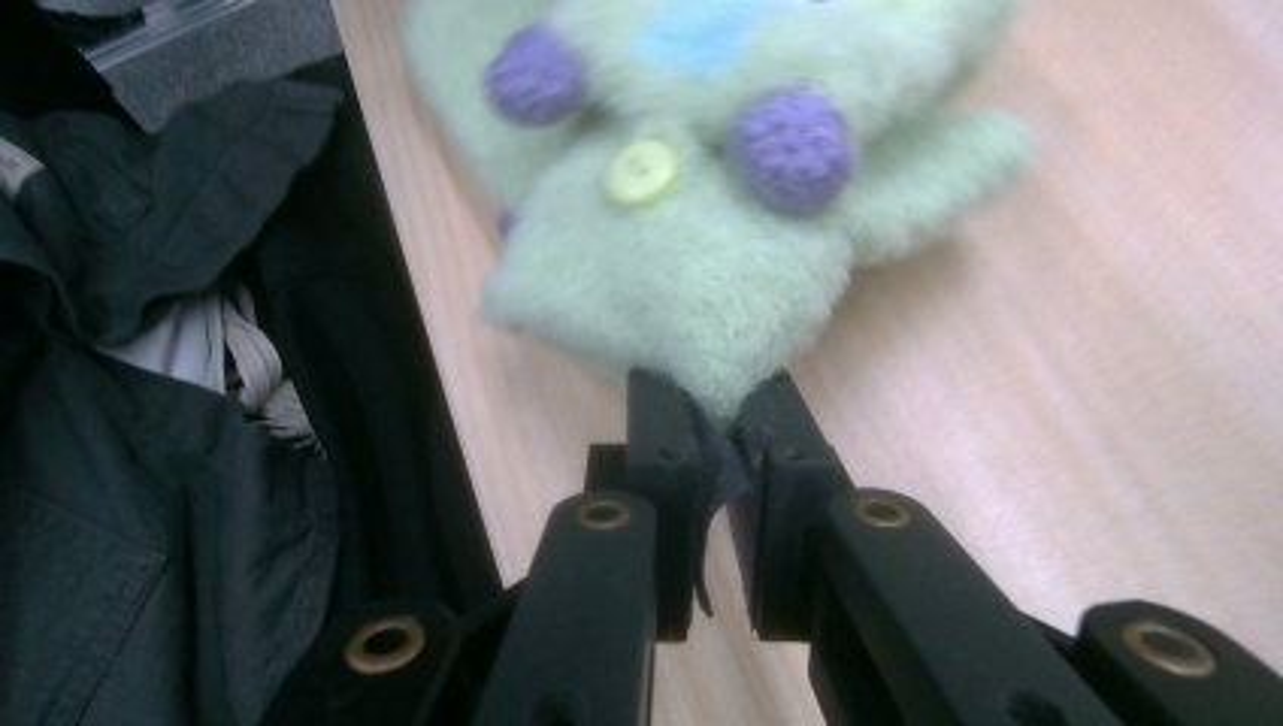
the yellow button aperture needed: 1.0 cm
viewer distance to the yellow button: 9.0 cm
